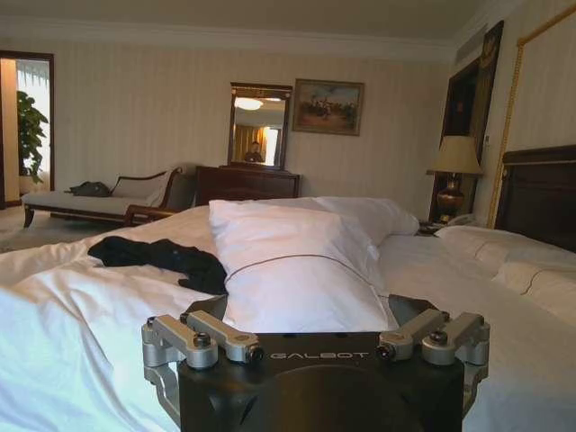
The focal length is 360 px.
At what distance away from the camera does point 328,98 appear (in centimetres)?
400.8

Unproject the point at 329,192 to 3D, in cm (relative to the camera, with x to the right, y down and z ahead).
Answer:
(48.3, -32.1, 415.8)

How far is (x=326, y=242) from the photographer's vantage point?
30.39 inches

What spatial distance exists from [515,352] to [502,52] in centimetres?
268.0

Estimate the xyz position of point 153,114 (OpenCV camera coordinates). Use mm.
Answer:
(-1620, -1257, 4237)

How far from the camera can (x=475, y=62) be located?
123.88 inches

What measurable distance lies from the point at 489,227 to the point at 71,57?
4.829m

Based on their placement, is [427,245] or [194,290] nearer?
[194,290]

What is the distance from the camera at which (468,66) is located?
3.285 m

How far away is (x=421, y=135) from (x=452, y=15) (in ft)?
3.891

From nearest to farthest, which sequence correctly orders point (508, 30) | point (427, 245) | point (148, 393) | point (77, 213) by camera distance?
1. point (148, 393)
2. point (427, 245)
3. point (508, 30)
4. point (77, 213)

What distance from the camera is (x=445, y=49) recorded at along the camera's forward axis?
12.509ft

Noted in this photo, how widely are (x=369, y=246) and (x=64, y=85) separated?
475.2 centimetres

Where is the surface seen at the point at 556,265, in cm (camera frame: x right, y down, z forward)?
(96.8, 16.8, 126.6)

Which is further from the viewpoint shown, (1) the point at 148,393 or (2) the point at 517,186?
(2) the point at 517,186

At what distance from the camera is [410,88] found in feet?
12.812

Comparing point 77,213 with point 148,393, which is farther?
point 77,213

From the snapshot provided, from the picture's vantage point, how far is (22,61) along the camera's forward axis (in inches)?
173.24

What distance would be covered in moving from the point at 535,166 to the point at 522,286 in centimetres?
109.9

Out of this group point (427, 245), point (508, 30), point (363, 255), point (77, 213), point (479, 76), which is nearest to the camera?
point (363, 255)

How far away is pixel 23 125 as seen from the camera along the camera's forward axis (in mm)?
5121

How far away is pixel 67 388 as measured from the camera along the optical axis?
72.0 centimetres

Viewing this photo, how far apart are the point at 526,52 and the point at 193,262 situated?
2569 mm
